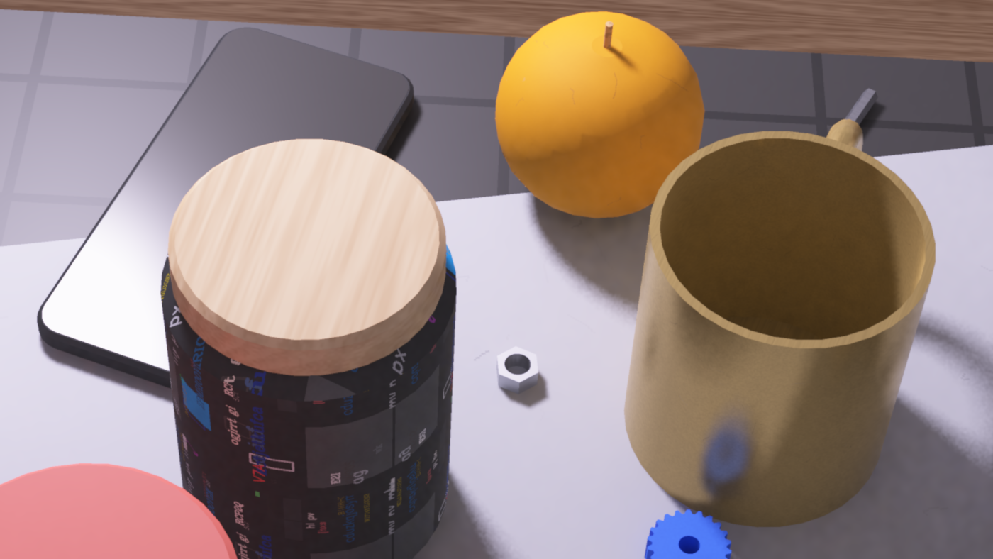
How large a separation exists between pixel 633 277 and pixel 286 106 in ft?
0.459

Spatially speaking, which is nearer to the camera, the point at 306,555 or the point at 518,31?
the point at 306,555

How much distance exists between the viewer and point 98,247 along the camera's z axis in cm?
77.3

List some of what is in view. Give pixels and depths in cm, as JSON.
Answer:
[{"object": "mug", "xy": [779, 274], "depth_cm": 75.2}, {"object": "jar", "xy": [312, 351], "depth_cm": 60.5}]

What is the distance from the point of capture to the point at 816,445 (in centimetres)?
68.9

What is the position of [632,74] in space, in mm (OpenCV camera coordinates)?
(45, -67, 756)

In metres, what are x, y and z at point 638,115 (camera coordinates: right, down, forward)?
(0.047, -0.054, 0.754)

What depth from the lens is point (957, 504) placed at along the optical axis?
2.394 ft

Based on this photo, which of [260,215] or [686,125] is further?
[686,125]

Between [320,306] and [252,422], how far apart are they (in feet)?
0.134

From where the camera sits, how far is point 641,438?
72.7 cm

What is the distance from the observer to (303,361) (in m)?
0.609

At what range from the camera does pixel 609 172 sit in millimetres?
759

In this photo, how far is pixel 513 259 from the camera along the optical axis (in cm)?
78.7

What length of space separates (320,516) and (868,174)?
197 mm

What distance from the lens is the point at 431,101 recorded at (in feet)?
2.737

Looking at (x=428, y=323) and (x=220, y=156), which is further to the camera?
(x=220, y=156)

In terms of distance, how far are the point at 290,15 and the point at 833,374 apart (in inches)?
57.78
